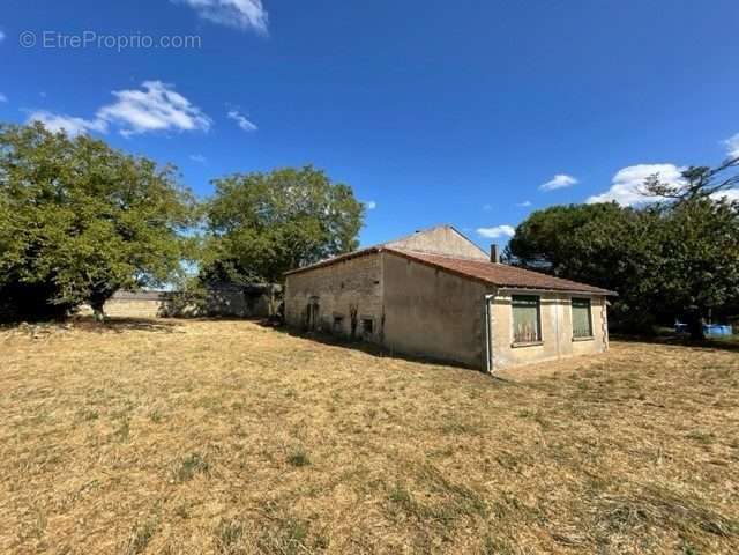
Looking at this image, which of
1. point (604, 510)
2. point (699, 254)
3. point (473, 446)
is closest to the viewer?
point (604, 510)

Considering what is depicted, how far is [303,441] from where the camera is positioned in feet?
16.6

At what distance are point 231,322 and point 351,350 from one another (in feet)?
46.3

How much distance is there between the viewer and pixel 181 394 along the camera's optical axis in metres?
7.23

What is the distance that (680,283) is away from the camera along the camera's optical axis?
641 inches

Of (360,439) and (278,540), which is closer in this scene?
(278,540)

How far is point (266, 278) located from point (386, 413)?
24047 millimetres

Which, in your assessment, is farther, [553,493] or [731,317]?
[731,317]

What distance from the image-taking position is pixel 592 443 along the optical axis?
197 inches

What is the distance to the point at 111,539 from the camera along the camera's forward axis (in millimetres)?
2990

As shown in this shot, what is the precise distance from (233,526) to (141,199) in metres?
18.5

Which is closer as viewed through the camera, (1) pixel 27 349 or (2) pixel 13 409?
(2) pixel 13 409

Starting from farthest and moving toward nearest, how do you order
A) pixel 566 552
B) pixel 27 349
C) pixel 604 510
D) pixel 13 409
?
pixel 27 349, pixel 13 409, pixel 604 510, pixel 566 552

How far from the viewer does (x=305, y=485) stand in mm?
3889

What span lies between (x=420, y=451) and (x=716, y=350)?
16.4 meters

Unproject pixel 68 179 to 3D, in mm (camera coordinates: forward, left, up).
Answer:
(15133, 12761, 4139)

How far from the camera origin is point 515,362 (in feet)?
34.5

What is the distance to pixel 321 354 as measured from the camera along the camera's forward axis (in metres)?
12.4

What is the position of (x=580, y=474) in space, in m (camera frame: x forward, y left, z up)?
(4.11, -2.43, -2.27)

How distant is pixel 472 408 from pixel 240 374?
5.84 meters

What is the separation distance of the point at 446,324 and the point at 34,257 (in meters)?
16.9

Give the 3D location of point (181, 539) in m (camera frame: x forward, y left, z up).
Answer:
(3.00, 1.58, -2.20)

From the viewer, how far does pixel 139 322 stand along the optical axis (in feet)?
68.6
